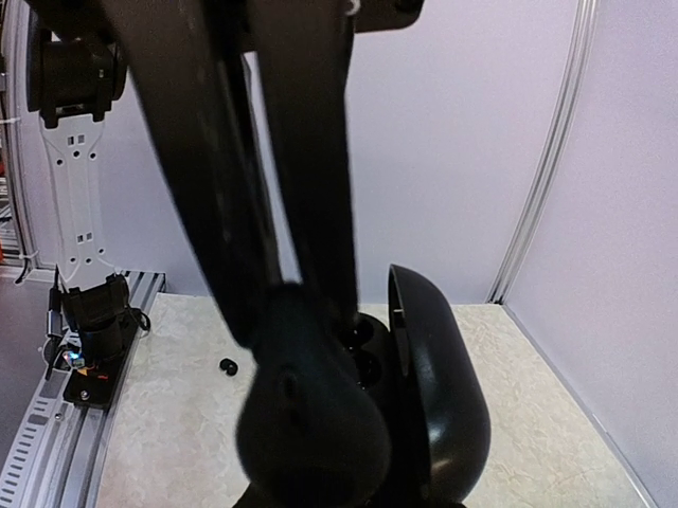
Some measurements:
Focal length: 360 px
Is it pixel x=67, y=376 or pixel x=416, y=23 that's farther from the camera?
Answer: pixel x=416, y=23
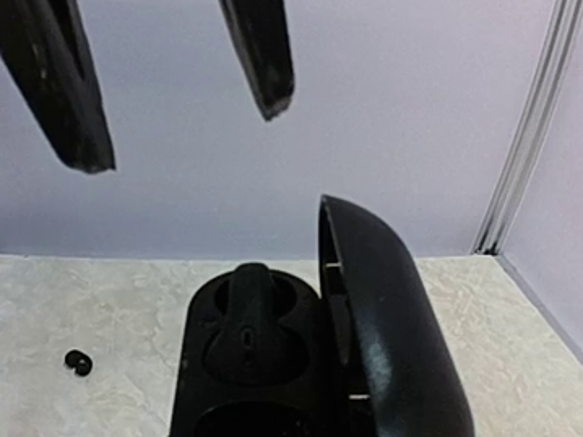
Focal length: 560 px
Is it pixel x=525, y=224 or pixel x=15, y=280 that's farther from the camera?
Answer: pixel x=525, y=224
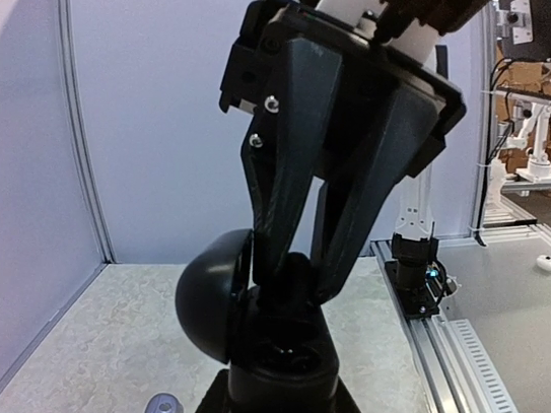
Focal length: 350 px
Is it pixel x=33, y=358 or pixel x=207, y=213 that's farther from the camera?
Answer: pixel x=207, y=213
